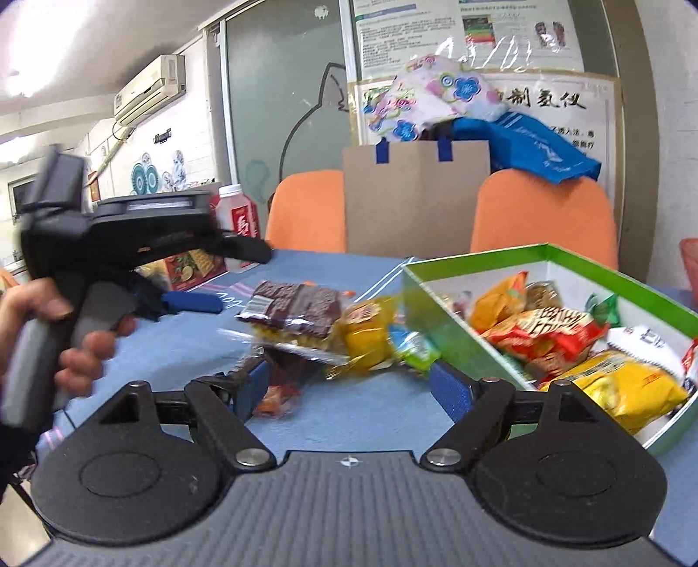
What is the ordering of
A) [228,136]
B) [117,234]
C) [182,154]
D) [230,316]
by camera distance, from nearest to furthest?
[117,234] → [230,316] → [228,136] → [182,154]

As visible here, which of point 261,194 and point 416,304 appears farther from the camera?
point 261,194

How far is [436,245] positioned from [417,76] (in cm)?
52.7

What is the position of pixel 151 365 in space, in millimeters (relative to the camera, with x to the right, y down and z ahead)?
(-223, 88, 302)

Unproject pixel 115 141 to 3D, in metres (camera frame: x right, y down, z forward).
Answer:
(-1.884, -1.140, 1.869)

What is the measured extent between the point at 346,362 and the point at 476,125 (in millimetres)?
718

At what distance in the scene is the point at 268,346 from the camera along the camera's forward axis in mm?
246

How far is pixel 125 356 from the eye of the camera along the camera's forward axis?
31.7 cm

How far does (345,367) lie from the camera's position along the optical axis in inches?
10.40

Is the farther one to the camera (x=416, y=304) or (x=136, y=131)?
(x=136, y=131)

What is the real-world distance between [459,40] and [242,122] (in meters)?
1.018

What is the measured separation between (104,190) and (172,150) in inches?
52.96

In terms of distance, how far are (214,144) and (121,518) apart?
172.8 centimetres

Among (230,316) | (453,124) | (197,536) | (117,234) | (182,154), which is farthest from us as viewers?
(182,154)

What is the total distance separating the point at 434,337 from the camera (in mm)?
260

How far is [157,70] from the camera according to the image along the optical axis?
1.249 metres

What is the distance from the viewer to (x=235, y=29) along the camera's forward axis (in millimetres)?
1118

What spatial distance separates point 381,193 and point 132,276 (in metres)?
0.763

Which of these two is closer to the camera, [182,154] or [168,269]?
[168,269]

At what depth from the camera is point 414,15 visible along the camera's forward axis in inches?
31.18

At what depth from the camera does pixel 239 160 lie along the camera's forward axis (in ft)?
4.644

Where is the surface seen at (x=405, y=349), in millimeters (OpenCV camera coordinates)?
(41, 51, 253)

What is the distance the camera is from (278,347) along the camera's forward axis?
243 millimetres
